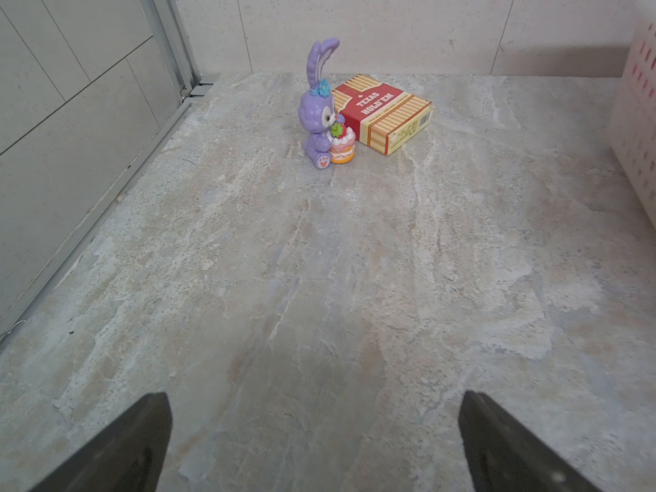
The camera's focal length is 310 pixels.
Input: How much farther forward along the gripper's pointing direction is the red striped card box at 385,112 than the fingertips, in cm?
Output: I'd say 23.0 centimetres.
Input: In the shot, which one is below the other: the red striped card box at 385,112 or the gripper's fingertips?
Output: In the shot, the gripper's fingertips are below the red striped card box at 385,112.
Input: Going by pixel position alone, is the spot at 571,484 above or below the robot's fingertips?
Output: In the shot, the spot at 571,484 is below the robot's fingertips.
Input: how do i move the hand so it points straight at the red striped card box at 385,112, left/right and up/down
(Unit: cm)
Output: Jog 5.9 centimetres to the right and 4.1 centimetres up.
